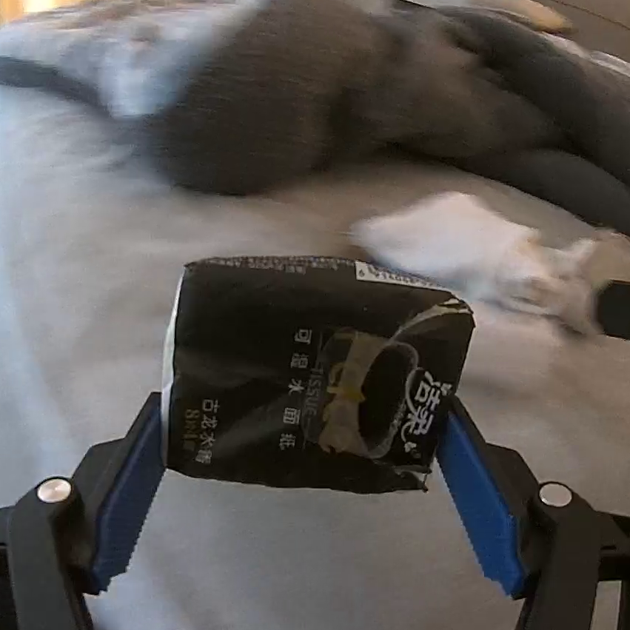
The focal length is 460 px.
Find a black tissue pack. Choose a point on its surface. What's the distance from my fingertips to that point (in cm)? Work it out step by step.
Where the fingertips would meet: at (302, 402), depth ≈ 13.1 cm
Black tissue pack: at (312, 373), depth ≈ 10.5 cm
Ahead = object depth − fingertip depth = 10.5 − 13.1 = -2.6 cm
Right of the fingertips ≈ 0.3 cm
Down from the fingertips ≈ -1.4 cm
Total distance = √(ahead² + right² + down²) = √((-2.6)² + 0.3² + (-1.4)²) = 3.0 cm
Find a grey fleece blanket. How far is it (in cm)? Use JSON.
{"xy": [246, 92], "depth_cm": 23.9}
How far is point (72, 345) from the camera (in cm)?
19.5
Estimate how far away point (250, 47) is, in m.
0.233
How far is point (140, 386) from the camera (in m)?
0.176
